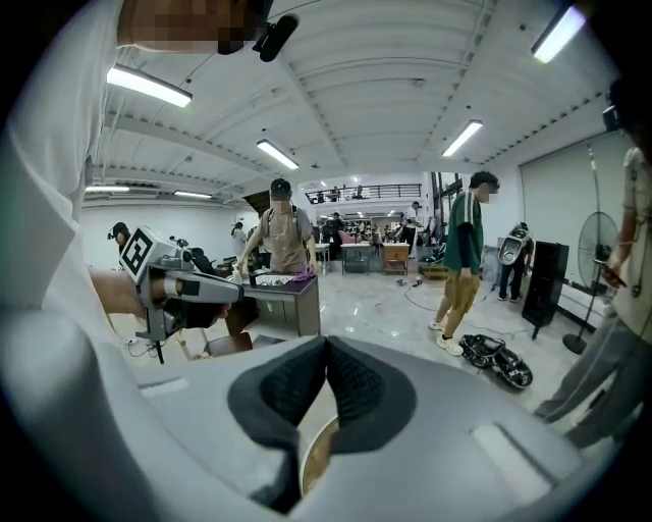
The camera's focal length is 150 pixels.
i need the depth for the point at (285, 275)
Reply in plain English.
In camera coordinates, the point at (285, 275) has a depth of 136cm.
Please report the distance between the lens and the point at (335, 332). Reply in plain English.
The depth of the point at (335, 332) is 169cm.
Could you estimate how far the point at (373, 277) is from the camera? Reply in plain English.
The point at (373, 277) has a depth from the camera of 370cm.
